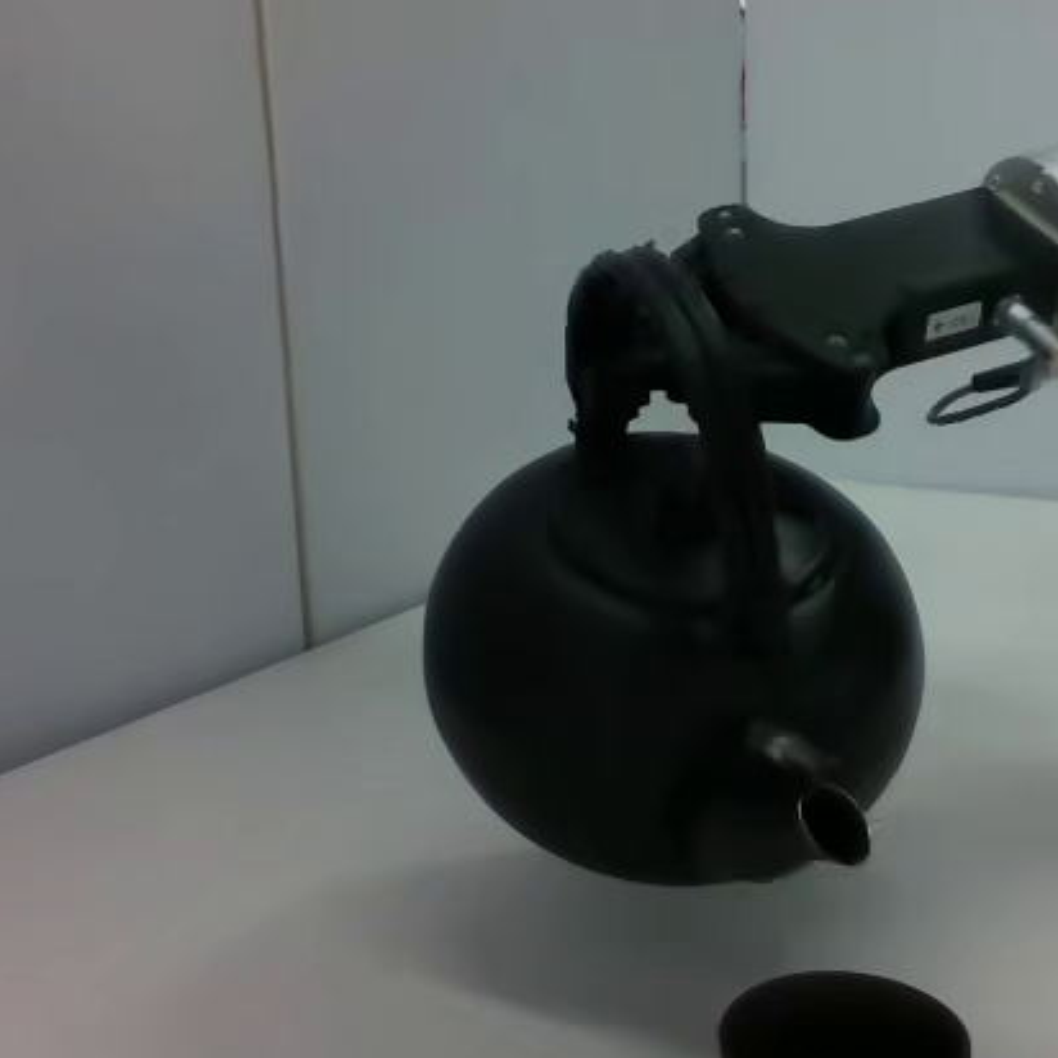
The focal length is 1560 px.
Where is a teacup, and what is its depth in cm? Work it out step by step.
Location: (843, 1049)
Opposite edges: (720, 1038), (969, 1038)
Span in pixels = 969 - 720 = 249 px
Physical span ~ 5.1 cm
Distance = focal length * physical span / span in pixels = 1560 * 5.1 / 249 = 32.0 cm
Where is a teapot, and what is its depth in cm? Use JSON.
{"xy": [645, 674], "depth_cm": 35.5}
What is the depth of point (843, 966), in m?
0.411
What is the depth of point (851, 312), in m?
0.396
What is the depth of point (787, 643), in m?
0.355
